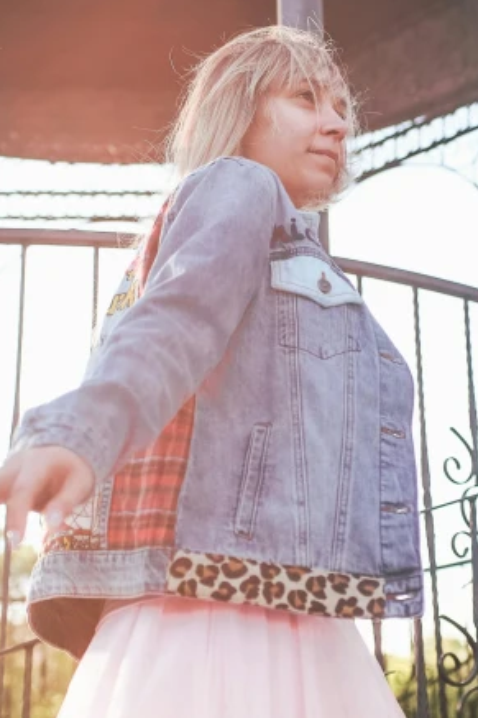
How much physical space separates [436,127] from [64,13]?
2.41 m

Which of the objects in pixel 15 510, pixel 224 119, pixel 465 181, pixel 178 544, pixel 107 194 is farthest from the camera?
pixel 107 194

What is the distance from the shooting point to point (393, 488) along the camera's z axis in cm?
146

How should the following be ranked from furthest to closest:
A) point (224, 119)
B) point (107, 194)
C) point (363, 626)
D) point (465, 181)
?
point (107, 194) → point (465, 181) → point (363, 626) → point (224, 119)

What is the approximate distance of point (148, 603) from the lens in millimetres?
1338

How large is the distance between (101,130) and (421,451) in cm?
574

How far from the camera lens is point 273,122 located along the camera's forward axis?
5.40 feet

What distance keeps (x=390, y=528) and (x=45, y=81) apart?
7.13 meters

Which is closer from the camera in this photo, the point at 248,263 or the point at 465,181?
the point at 248,263

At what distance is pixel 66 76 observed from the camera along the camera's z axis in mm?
8079

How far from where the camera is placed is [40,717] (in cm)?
598

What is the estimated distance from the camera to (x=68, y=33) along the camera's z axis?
766 centimetres

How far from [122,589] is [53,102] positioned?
287 inches

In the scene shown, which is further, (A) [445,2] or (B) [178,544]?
(A) [445,2]

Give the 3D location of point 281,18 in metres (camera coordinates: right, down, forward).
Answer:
(0.14, -1.08, 3.80)

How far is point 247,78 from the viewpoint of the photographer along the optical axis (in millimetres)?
1655

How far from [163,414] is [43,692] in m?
4.56

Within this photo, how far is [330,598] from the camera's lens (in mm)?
1343

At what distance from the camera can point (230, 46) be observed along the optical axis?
1739 mm

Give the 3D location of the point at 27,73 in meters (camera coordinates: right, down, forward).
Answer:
(-1.40, -1.90, 8.01)

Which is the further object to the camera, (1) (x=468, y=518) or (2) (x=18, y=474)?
(1) (x=468, y=518)

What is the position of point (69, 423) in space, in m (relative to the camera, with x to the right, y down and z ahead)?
(-0.16, 0.06, 1.12)

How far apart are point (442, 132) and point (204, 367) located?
626cm
